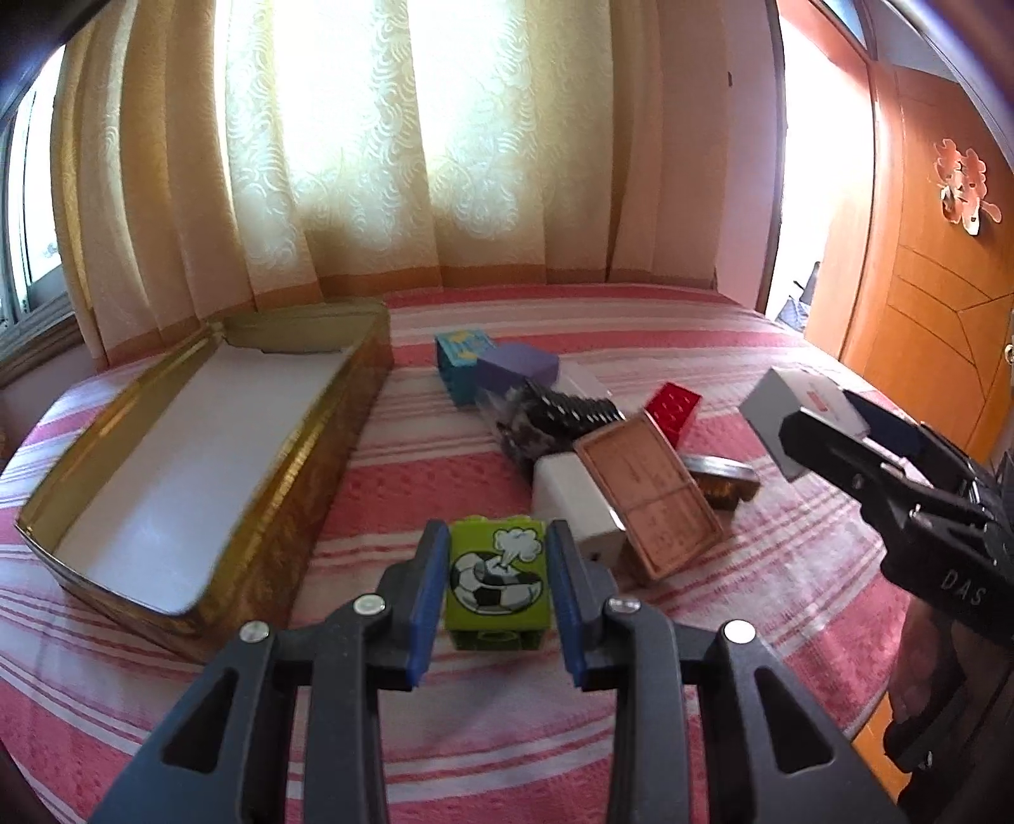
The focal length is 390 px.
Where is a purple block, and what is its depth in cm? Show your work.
Location: (501, 367)
Edge pixels: (475, 369), (558, 369)
Span in pixels = 558 - 475 = 83 px
Physical span ≈ 5.1 cm
Depth = focal length × physical span / span in pixels = 390 × 5.1 / 83 = 24.0 cm
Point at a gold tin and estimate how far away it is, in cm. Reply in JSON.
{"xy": [262, 565], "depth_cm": 12.1}
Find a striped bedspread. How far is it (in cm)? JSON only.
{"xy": [494, 739], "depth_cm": 10.2}
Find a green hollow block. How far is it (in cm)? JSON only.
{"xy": [498, 585], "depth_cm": 11.0}
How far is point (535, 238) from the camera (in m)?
0.49
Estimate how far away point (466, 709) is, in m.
0.11
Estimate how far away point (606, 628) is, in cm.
7.5
